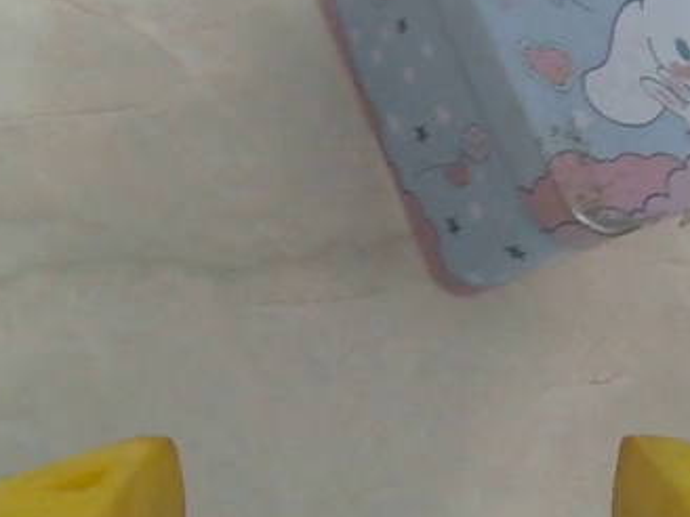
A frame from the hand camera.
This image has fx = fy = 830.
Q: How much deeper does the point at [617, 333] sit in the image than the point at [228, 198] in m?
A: 0.05 m
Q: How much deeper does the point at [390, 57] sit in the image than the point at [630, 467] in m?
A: 0.17 m
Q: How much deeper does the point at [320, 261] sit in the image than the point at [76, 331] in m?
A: 0.03 m
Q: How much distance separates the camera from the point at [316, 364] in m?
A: 0.25 m
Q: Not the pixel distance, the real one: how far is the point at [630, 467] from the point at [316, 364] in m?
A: 0.16 m
